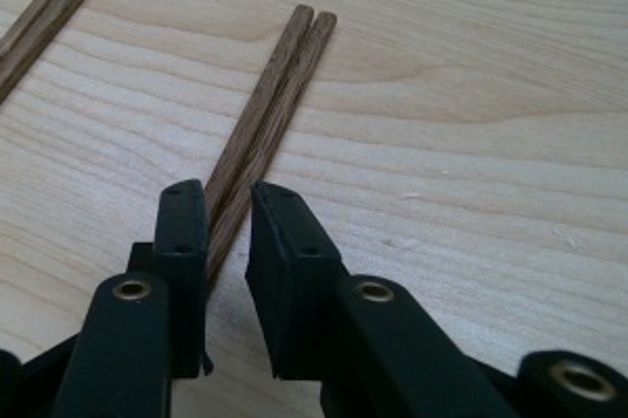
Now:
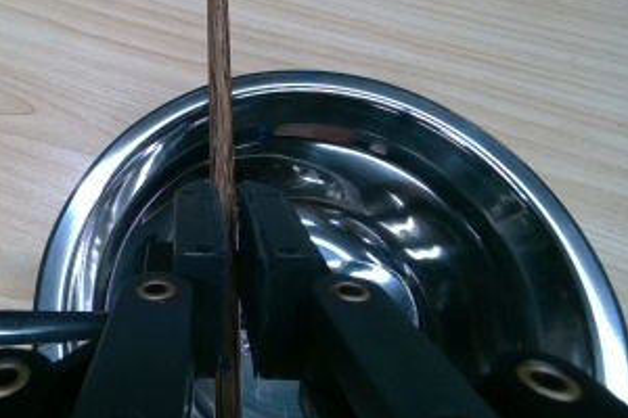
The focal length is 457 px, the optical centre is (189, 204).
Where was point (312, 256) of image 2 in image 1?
on the gripper
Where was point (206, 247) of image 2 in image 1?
on the gripper
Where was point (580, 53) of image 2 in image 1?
out of view
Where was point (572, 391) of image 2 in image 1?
on the gripper
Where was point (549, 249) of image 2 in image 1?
out of view
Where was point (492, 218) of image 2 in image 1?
out of view
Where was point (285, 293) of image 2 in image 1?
on the gripper
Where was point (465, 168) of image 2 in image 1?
out of view
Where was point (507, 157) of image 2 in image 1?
out of view
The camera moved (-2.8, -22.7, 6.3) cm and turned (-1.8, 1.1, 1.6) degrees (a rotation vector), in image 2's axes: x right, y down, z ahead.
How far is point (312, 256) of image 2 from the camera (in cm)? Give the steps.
In image 1: it moves with the camera, so can't triangulate
Depth: about 7.5 cm
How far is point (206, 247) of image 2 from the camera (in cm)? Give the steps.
In image 1: it moves with the camera, so can't triangulate
Depth: about 7.8 cm
